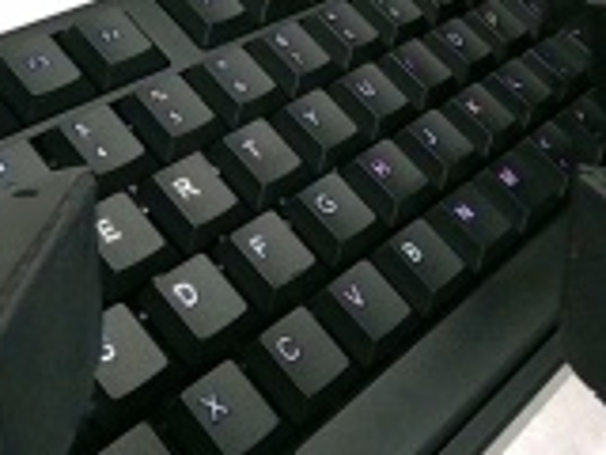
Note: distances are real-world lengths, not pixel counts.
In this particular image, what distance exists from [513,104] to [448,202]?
0.044m

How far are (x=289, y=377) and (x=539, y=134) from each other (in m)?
0.100

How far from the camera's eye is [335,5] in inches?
8.21

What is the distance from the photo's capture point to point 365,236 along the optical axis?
17.4 cm

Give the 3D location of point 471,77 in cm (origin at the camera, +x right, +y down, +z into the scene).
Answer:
(4.4, -4.0, 21.7)

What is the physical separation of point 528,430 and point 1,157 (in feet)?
0.407

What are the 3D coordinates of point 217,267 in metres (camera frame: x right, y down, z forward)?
(-0.017, 0.007, 0.159)

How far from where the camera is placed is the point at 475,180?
19.4 centimetres

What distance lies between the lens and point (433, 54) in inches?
8.41

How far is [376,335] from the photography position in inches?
6.30

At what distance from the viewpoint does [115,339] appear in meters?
0.141

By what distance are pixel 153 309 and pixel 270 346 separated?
2.2cm

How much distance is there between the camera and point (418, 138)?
7.61 inches

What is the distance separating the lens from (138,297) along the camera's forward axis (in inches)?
5.97

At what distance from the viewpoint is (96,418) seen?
0.136 metres

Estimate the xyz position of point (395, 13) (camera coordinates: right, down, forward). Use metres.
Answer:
(0.024, -0.057, 0.215)
